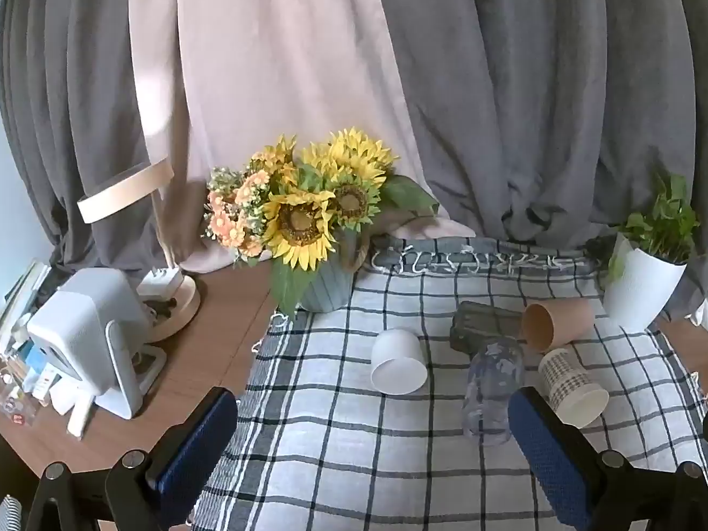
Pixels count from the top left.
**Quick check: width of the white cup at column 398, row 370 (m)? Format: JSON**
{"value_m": 0.062}

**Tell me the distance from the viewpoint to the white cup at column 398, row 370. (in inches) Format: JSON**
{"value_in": 15.1}

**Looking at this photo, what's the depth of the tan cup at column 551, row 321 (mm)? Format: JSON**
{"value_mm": 418}

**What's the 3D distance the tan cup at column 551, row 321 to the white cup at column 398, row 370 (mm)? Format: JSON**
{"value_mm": 230}

